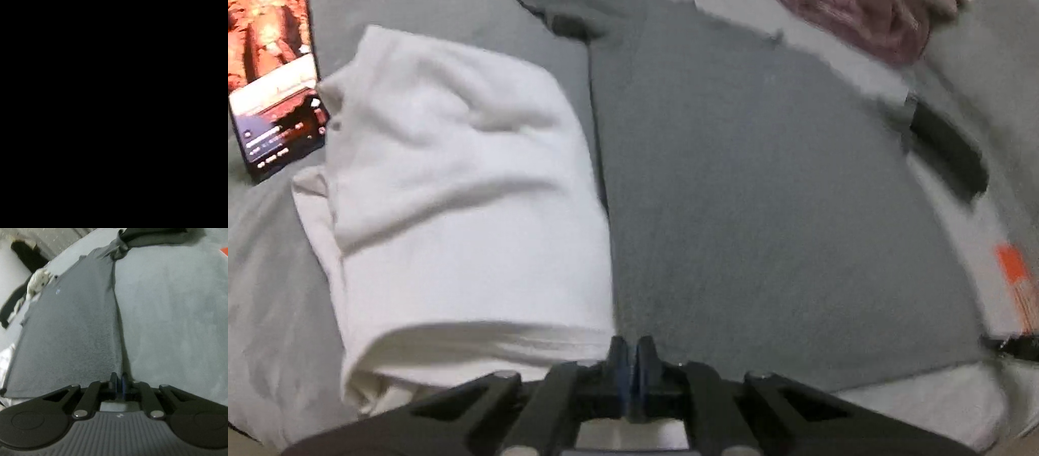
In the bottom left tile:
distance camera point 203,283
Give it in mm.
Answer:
155 millimetres.
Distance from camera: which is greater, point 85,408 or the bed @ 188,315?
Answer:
The bed @ 188,315.
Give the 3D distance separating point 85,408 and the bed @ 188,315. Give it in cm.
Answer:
16.2 centimetres.
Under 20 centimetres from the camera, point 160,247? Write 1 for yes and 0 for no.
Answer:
0
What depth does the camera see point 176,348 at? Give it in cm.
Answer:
14.3 centimetres.
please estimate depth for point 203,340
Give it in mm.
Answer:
126 millimetres.
